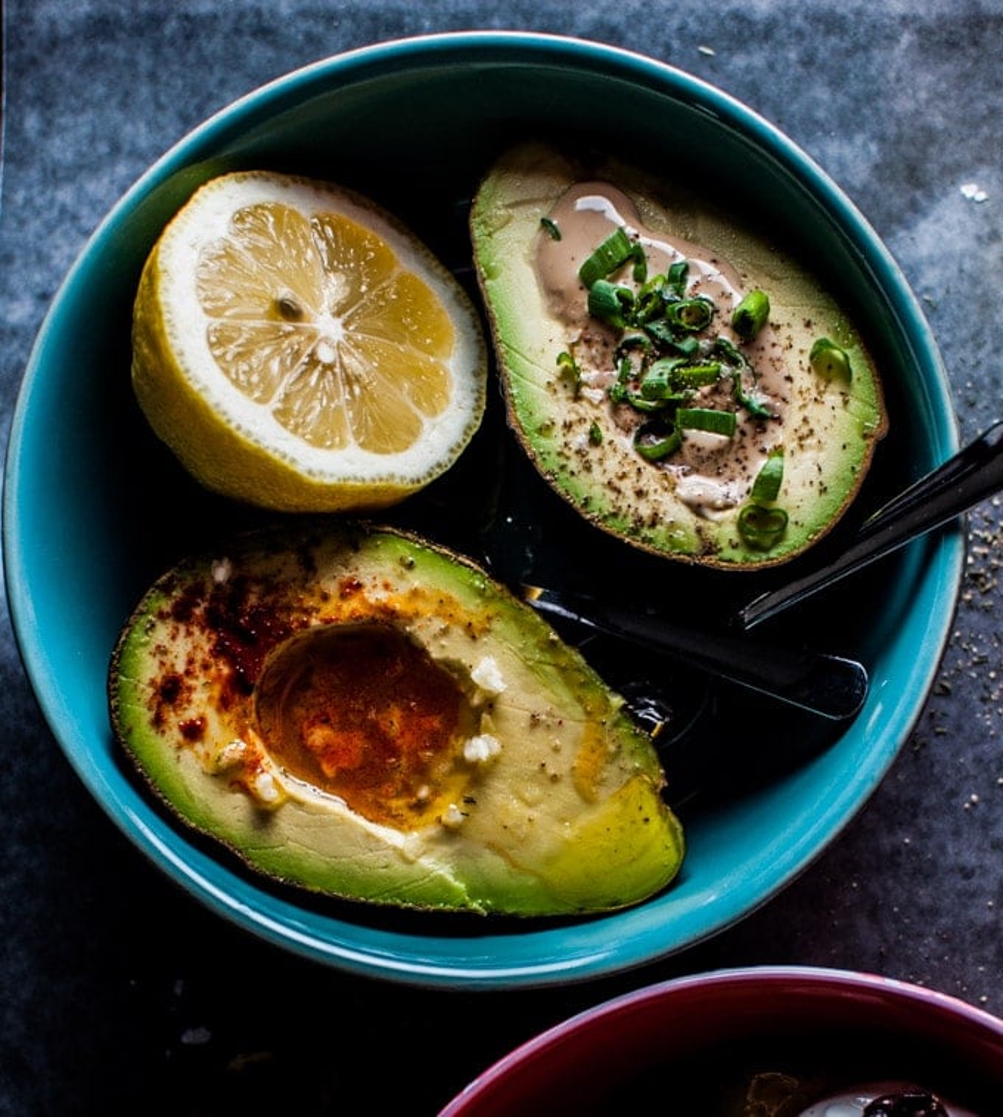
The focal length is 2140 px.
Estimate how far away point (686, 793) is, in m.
0.385
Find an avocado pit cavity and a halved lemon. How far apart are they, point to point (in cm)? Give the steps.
Avocado pit cavity: pixel (368, 720), depth ~ 37.2 cm
Halved lemon: pixel (304, 348), depth ~ 36.5 cm
Gap across the image ~ 6.5 cm
Depth gap = 37.2 - 36.5 = 0.7 cm
Distance = sqrt(gap across the image**2 + depth gap**2) = sqrt(6.5**2 + 0.7**2) = 6.5 cm
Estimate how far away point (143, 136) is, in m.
0.405
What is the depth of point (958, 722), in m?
0.392
